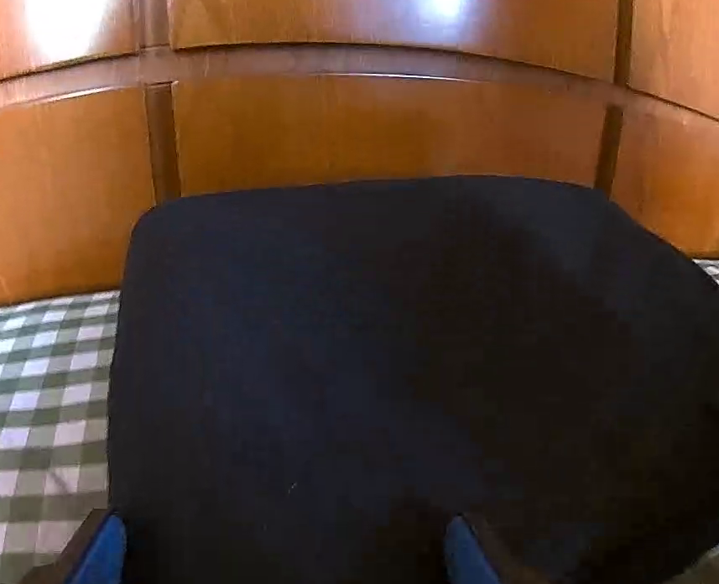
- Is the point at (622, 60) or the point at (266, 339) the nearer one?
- the point at (266, 339)
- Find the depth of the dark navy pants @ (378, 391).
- around 14.0cm
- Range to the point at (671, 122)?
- around 45.1cm
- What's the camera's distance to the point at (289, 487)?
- around 11.2cm
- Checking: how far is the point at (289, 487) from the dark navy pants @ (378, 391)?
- around 3.9cm
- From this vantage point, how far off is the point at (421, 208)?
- around 22.8cm
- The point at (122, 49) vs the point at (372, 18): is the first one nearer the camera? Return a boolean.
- true
